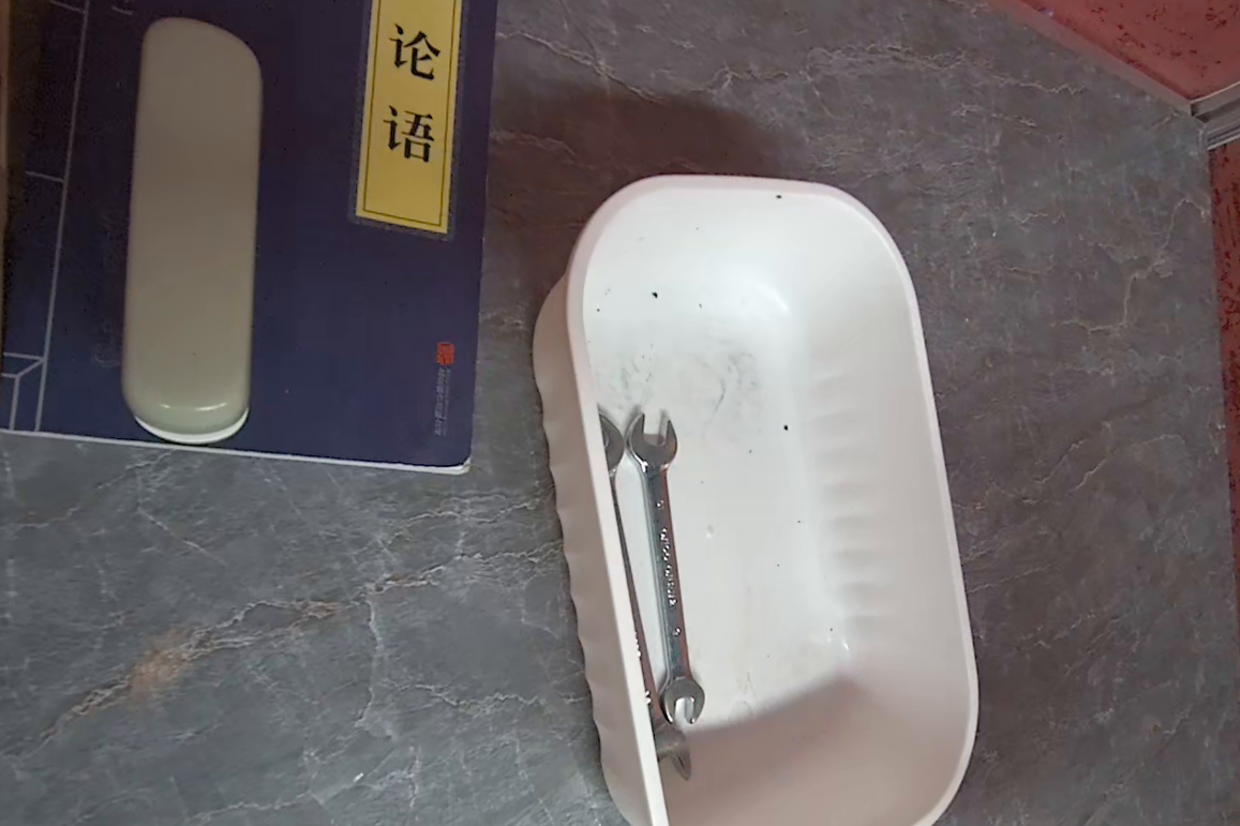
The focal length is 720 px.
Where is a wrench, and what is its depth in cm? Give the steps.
Pixel: (654, 451)
Endpoints: (651, 434), (683, 720)
Apparent size = √((683 − 651)² + (720 − 434)²) = 288 px
Real size ≈ 11.5 cm
Depth = focal length × real size ÷ apparent size = 720 × 11.5 ÷ 288 = 28.8 cm
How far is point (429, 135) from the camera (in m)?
0.260
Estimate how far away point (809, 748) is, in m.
0.334
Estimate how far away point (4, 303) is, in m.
0.202
